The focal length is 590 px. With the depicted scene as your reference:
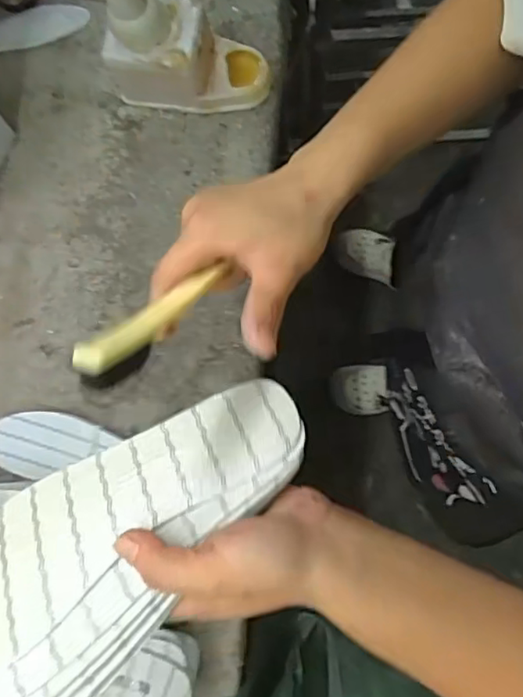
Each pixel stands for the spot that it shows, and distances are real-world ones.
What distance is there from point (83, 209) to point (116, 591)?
22.40 inches

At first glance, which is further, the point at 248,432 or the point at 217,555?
the point at 248,432

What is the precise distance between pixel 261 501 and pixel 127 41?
0.575 m

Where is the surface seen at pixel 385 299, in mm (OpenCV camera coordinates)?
(295, -122, 1376)

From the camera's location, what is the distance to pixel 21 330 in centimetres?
77.3

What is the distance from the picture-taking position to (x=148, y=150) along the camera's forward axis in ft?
2.590

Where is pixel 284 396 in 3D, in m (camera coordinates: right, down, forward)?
(0.015, 0.027, 0.380)

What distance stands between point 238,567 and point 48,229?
596 mm

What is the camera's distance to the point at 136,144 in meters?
0.787

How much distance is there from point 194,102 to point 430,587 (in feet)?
2.143

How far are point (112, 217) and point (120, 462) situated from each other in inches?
18.95

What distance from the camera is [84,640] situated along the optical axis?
33.7cm

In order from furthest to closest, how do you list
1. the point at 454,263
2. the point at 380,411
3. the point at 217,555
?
the point at 380,411 > the point at 454,263 > the point at 217,555

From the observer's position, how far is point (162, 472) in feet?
1.215

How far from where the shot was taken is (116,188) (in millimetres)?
783

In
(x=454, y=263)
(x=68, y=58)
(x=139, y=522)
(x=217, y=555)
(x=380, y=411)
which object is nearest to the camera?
(x=217, y=555)

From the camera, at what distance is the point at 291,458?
1.191 ft

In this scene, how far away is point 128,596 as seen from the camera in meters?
0.343

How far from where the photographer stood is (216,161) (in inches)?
30.72

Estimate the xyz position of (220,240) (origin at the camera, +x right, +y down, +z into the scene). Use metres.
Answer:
(-0.023, -0.062, 0.329)

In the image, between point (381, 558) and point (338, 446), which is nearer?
point (381, 558)

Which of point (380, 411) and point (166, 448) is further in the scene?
point (380, 411)

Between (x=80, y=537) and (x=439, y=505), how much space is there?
22.14 inches
